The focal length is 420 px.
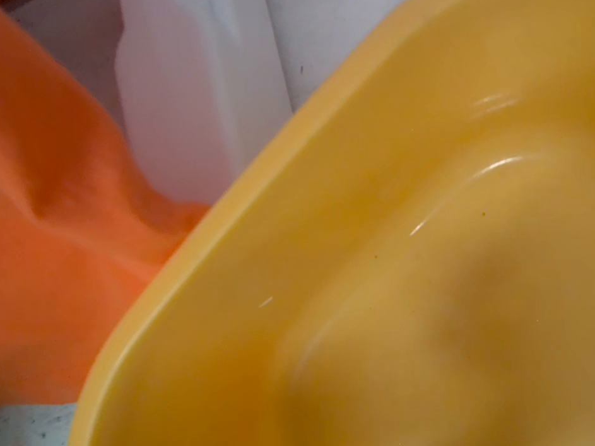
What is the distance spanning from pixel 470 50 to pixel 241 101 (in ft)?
0.23

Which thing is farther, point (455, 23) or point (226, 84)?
point (226, 84)

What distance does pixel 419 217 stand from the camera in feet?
0.38

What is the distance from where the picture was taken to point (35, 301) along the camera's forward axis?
0.14 m

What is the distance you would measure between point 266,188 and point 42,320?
0.346ft

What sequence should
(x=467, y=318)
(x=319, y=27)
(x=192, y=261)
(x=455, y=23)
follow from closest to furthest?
(x=455, y=23) < (x=192, y=261) < (x=467, y=318) < (x=319, y=27)

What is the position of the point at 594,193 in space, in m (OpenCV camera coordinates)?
(0.077, -0.007, 0.097)

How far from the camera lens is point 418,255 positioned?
0.12 metres

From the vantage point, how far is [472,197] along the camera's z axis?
111mm

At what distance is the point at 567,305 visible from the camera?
99mm

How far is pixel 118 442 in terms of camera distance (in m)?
0.10

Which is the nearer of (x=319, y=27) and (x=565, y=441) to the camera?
(x=565, y=441)

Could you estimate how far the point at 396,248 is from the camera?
4.67 inches

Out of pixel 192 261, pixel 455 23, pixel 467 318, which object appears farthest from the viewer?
pixel 467 318

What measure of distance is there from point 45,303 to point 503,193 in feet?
0.45

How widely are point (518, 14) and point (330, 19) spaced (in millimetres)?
98

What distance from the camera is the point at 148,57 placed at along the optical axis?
126mm

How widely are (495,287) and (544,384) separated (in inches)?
1.07

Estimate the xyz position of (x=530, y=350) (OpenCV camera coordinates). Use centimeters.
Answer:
(6.3, 3.2, 10.3)

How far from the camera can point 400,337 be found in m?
0.12

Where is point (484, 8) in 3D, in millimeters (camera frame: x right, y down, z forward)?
(29, -31, 62)

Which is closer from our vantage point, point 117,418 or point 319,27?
point 117,418
